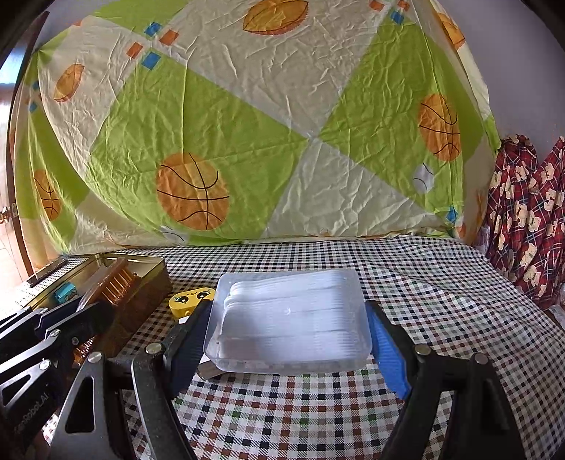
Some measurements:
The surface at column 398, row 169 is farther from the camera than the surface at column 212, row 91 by fifty-six millimetres.
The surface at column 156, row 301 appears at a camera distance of two hundred seventy-four millimetres.
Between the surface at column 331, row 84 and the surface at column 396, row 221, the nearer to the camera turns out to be the surface at column 331, row 84.
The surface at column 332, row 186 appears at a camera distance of four hundred nineteen millimetres.
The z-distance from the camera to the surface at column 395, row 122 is three hundred eighty millimetres.
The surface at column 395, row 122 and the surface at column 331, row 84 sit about one hundred fifty millimetres from each other.
